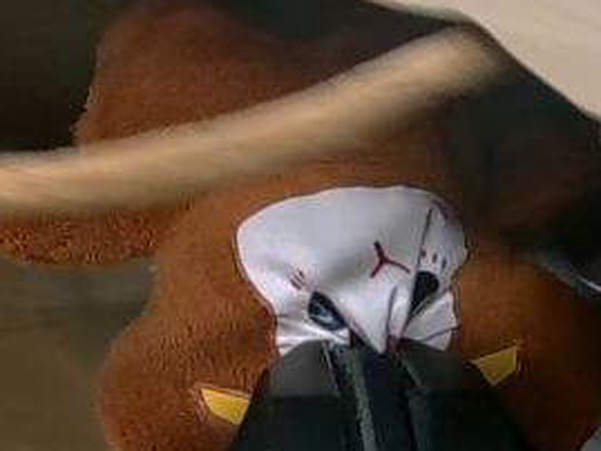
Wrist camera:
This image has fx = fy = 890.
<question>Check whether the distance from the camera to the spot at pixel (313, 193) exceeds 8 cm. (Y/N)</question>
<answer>Y</answer>
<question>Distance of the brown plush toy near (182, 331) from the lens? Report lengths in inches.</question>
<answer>4.1 in</answer>
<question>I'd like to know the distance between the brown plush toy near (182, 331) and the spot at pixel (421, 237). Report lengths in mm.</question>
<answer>30 mm</answer>
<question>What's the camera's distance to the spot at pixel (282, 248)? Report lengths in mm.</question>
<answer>102 mm</answer>
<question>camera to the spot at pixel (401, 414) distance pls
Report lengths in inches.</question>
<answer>3.0 in</answer>
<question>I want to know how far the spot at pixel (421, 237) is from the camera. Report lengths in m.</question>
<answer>0.102 m</answer>
